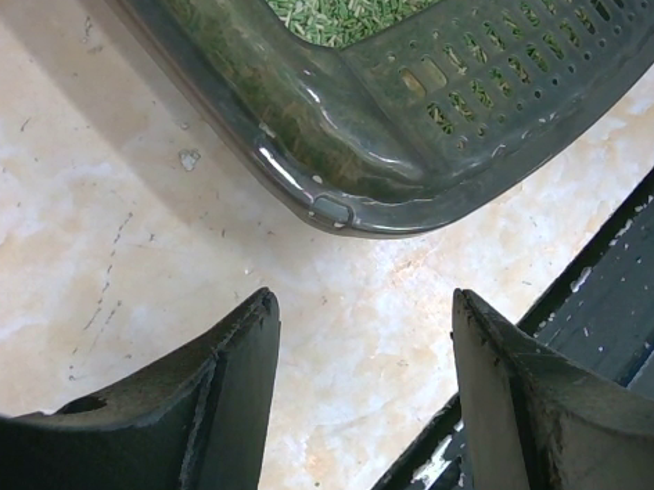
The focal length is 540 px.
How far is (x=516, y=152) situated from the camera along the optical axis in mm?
194

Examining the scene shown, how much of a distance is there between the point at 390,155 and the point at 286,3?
91 millimetres

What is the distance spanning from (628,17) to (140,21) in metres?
0.184

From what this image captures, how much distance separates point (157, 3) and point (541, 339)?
232mm

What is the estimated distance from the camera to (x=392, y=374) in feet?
0.831

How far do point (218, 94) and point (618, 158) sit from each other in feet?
0.782

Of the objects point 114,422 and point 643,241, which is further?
point 643,241

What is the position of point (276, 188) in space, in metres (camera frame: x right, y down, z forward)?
(-0.016, -0.018, 0.179)

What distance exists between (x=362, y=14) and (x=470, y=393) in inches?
7.13

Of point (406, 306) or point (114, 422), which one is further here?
point (406, 306)

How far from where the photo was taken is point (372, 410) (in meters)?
0.249

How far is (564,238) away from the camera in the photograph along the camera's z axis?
285mm

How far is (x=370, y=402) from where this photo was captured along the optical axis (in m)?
0.249

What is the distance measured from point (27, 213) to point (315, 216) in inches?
4.51

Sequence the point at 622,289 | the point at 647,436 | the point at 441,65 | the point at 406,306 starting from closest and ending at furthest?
the point at 647,436
the point at 441,65
the point at 406,306
the point at 622,289

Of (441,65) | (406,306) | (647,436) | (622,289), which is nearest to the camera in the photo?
(647,436)

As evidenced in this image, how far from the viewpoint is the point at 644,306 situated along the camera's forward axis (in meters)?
0.295

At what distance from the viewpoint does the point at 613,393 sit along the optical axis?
0.258 ft

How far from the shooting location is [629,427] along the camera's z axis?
0.195ft

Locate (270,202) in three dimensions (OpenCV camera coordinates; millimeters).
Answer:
(-24, -19, 240)

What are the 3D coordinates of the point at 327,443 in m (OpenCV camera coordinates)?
(0.001, 0.088, 0.243)

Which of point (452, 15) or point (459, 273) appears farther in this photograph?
point (459, 273)

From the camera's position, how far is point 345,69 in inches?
6.53
